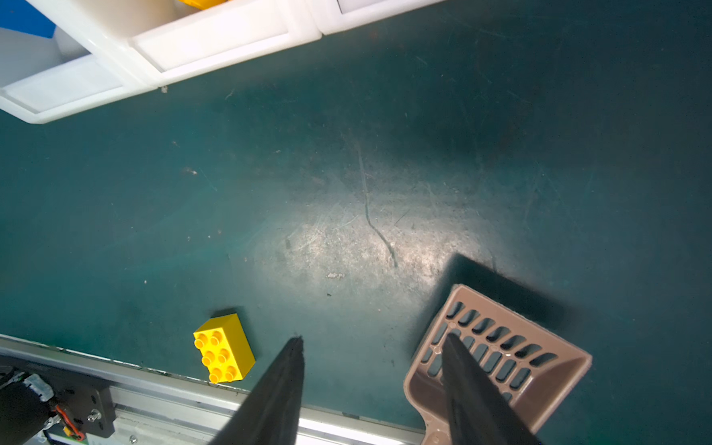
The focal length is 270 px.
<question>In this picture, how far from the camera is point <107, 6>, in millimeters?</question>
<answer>152</answer>
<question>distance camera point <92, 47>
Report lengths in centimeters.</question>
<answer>15.0</answer>
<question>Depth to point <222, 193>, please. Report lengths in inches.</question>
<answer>8.7</answer>
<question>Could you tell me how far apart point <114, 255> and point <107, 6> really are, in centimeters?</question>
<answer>20.5</answer>
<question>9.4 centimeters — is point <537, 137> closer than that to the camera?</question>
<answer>no</answer>
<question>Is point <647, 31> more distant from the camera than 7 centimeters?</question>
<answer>yes</answer>
